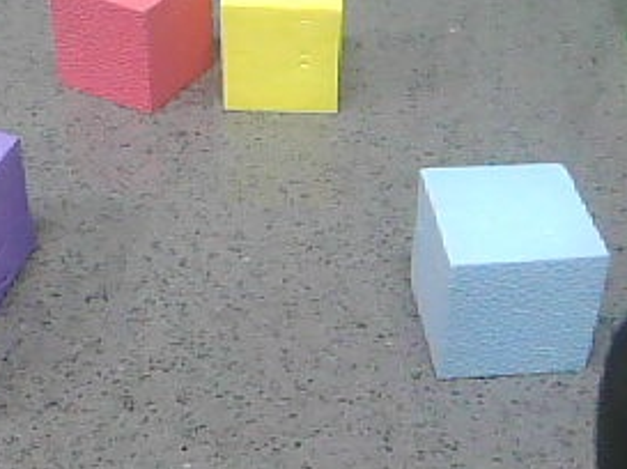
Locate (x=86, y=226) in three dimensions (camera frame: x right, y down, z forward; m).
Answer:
(-0.103, -0.004, 0.510)

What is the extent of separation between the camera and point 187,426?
16.46 inches

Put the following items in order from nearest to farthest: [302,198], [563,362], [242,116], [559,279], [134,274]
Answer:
[559,279]
[563,362]
[134,274]
[302,198]
[242,116]

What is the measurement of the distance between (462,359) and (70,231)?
0.618ft

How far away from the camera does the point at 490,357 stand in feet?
1.430

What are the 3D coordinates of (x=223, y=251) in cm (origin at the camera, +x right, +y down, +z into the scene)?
(-4.0, 0.8, 49.8)

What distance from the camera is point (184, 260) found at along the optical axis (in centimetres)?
49.3

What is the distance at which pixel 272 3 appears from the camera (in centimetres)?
55.3

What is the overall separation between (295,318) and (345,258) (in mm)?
45

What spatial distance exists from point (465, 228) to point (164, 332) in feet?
0.426

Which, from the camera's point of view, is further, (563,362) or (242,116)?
(242,116)

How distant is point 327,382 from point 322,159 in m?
0.152

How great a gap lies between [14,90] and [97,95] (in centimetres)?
4.5

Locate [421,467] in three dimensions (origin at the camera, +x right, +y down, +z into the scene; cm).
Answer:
(3.9, 8.3, 40.7)

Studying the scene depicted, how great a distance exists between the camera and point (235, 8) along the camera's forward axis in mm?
551

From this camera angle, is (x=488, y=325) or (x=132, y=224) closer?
(x=488, y=325)

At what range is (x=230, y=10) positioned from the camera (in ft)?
1.810

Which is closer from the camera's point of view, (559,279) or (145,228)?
(559,279)

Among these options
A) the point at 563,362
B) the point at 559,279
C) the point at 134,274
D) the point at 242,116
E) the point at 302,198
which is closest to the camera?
the point at 559,279

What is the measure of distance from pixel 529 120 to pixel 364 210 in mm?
121

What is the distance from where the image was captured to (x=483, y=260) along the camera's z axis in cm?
40.7

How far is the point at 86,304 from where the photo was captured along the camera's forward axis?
1.539ft

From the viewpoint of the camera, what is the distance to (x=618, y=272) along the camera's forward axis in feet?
1.624
